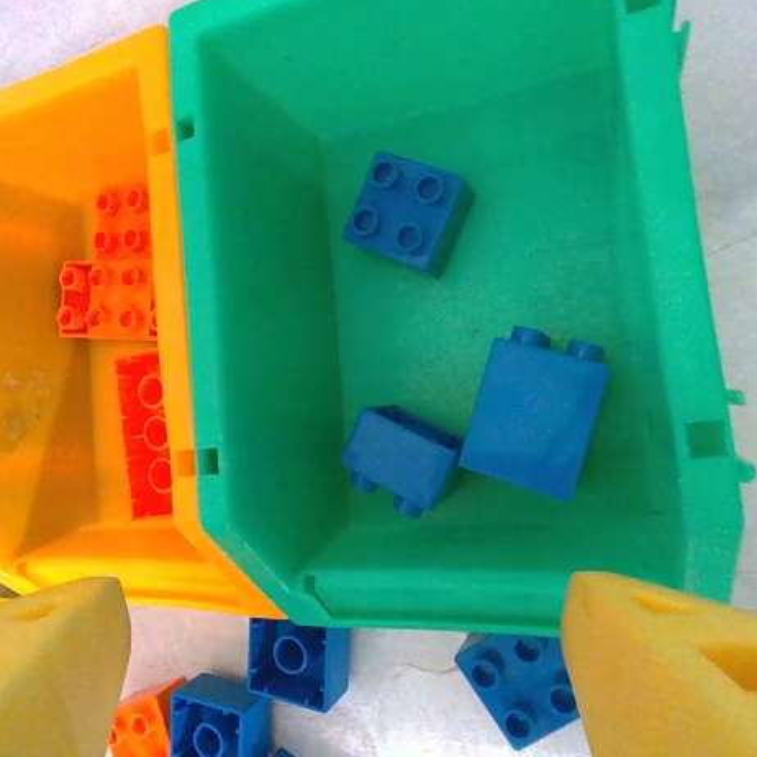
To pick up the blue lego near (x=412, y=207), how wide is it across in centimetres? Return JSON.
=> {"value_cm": 3.4}
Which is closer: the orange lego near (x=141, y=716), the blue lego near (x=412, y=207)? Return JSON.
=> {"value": "blue lego"}
